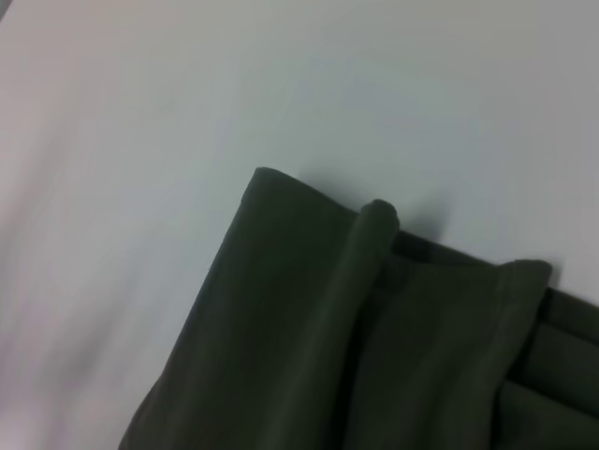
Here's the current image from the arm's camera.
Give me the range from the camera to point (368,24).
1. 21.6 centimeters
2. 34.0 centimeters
2
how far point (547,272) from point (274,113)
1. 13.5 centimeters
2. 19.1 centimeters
2
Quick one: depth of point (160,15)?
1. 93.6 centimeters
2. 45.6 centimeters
2
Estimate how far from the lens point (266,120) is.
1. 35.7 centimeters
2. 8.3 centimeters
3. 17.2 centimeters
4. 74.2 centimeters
1
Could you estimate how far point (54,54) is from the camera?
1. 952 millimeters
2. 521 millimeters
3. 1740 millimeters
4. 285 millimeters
2
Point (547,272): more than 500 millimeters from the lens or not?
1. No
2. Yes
1
